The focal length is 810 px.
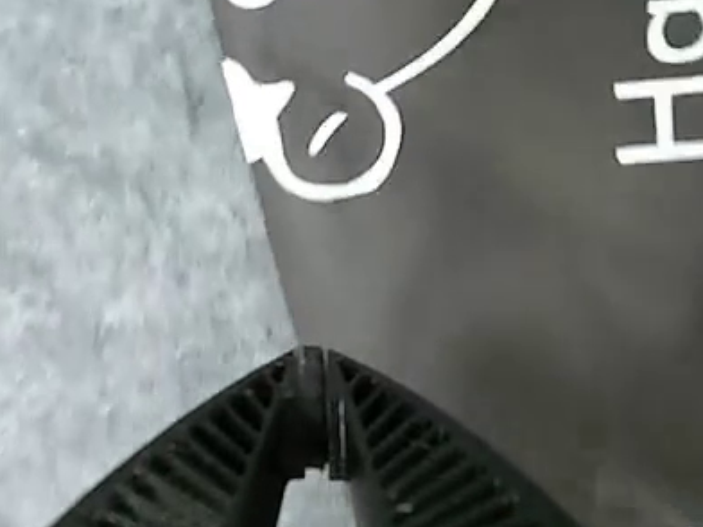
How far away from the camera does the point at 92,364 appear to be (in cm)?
20.5

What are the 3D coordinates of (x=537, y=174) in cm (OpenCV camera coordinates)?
(4.0, -1.9, 17.7)

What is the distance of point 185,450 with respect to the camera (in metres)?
0.103

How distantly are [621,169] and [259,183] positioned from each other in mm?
80

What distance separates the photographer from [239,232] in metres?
0.192

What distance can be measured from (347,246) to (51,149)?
0.230 ft

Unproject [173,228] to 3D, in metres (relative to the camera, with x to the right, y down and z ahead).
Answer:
(-0.042, -0.008, 0.191)

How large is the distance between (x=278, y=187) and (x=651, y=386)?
0.098 meters

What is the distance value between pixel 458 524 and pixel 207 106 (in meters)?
0.120

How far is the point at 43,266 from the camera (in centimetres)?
19.4

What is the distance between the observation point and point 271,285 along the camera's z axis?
197 millimetres

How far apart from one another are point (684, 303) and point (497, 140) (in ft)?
0.190

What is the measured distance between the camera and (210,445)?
10.6 centimetres

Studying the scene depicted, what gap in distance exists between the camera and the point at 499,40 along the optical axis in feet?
0.549

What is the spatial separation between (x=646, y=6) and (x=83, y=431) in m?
0.168

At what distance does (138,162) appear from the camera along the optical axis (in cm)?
18.6

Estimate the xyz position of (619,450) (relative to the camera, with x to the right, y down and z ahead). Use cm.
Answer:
(6.4, 4.4, 19.5)

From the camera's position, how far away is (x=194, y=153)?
18.5 cm
